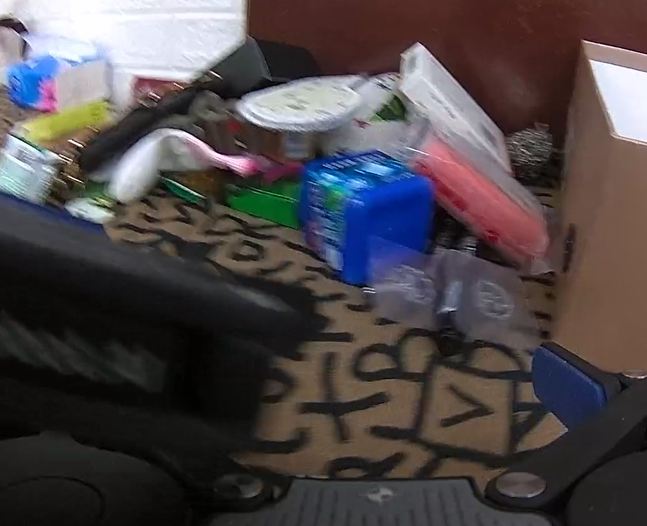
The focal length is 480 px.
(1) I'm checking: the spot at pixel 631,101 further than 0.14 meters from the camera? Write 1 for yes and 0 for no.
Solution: 1
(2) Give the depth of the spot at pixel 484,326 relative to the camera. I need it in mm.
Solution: 222 millimeters
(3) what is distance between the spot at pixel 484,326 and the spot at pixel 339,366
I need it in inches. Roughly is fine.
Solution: 3 inches
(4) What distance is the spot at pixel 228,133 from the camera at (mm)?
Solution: 303 millimeters
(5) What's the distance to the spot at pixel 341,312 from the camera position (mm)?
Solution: 246 millimeters
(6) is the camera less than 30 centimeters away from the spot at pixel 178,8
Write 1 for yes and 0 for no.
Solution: 0
